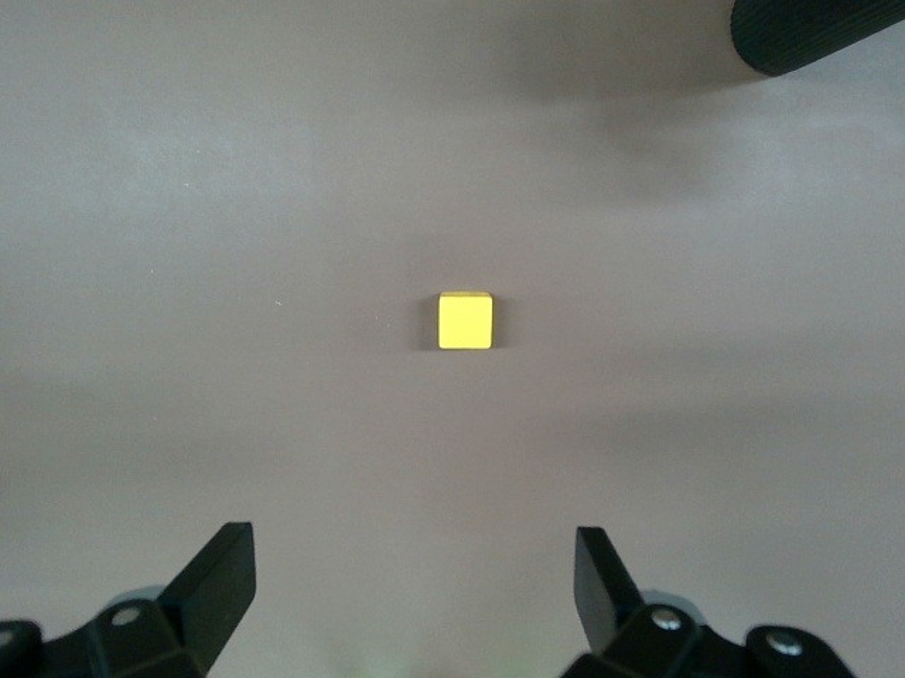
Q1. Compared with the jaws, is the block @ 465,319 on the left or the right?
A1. right

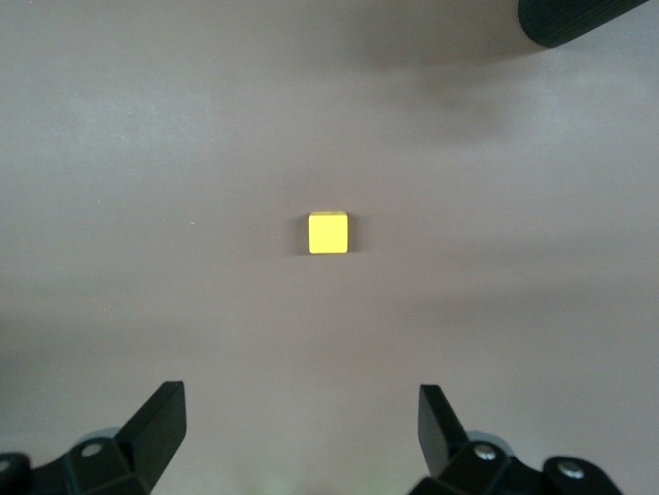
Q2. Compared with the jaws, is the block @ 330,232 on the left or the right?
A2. right

